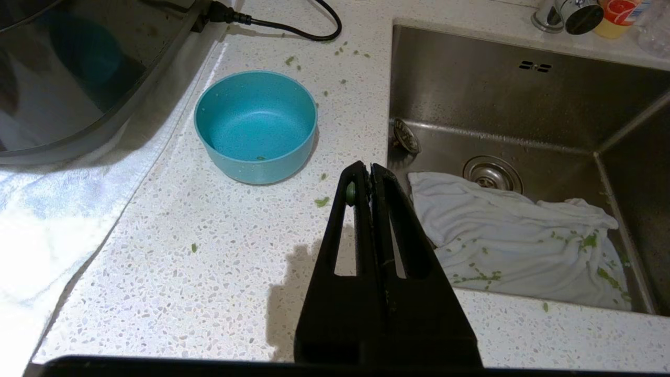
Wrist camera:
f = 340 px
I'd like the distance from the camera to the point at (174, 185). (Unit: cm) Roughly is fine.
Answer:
32 centimetres
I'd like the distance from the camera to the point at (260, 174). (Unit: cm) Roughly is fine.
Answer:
30 centimetres
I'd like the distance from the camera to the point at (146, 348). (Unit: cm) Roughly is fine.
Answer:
25 centimetres
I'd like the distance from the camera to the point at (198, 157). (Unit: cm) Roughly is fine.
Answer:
34 centimetres
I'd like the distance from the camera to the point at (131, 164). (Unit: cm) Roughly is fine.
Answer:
33 centimetres
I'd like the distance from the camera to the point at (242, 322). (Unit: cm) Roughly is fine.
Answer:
27 centimetres
